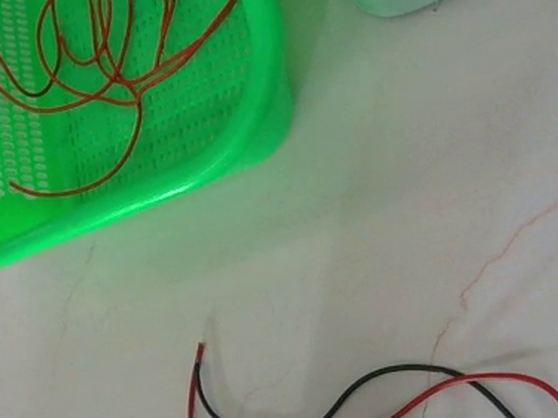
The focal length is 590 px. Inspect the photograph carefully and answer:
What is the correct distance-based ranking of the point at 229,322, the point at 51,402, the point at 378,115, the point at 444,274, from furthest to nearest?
1. the point at 51,402
2. the point at 229,322
3. the point at 378,115
4. the point at 444,274

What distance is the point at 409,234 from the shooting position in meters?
0.323

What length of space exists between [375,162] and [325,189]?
0.033 metres

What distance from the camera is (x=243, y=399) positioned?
35.2 centimetres

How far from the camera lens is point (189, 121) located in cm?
39.7

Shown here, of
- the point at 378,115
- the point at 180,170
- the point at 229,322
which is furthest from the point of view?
the point at 229,322

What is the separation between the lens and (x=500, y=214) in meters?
0.305

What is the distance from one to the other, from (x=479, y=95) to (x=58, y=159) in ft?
0.995

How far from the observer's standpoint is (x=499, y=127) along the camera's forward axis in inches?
12.26

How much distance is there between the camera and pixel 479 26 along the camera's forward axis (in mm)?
324

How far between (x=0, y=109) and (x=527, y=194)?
35.9 centimetres

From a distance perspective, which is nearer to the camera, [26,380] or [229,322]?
[229,322]

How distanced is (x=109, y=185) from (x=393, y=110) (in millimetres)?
209

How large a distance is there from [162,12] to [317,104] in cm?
14.2

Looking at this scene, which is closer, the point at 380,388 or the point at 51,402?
the point at 380,388

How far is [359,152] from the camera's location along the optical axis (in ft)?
1.125

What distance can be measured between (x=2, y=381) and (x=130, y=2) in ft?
1.034

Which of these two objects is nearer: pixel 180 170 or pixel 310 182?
pixel 180 170

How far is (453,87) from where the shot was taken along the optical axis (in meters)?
0.325

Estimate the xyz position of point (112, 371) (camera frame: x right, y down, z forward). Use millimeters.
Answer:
(-118, 115, 400)

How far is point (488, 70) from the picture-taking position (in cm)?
31.8

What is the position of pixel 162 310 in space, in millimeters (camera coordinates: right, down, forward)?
(-79, 69, 389)

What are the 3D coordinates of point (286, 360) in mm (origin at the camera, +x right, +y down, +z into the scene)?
(4, 90, 344)
